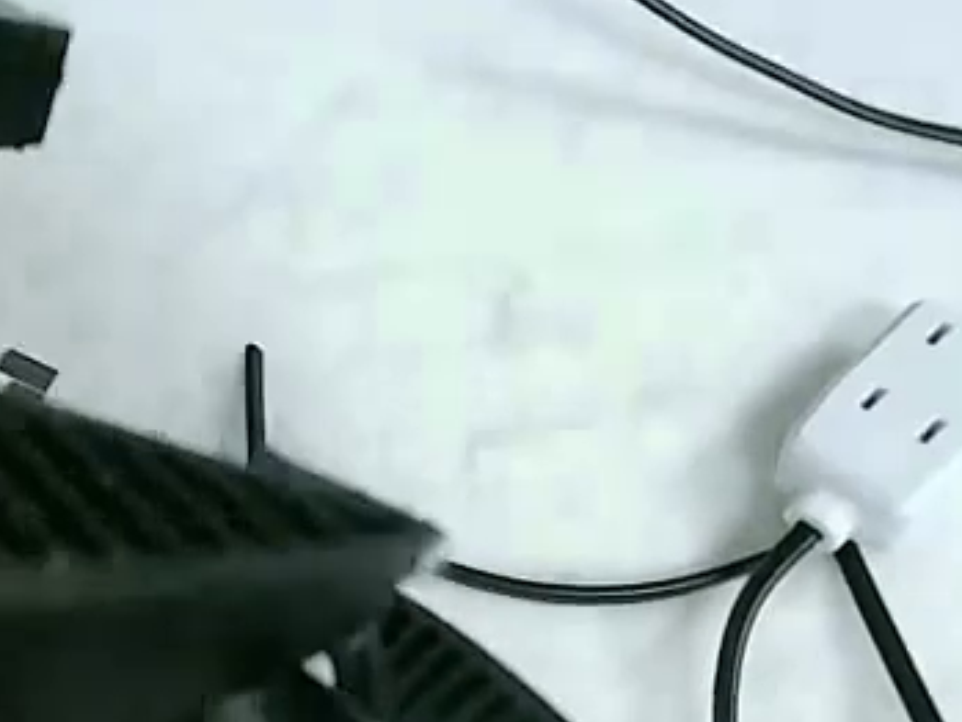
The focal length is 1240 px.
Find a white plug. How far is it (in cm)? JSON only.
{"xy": [930, 389], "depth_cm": 23.6}
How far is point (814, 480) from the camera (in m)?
0.235
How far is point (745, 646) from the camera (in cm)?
22.6
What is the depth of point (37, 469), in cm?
6.7
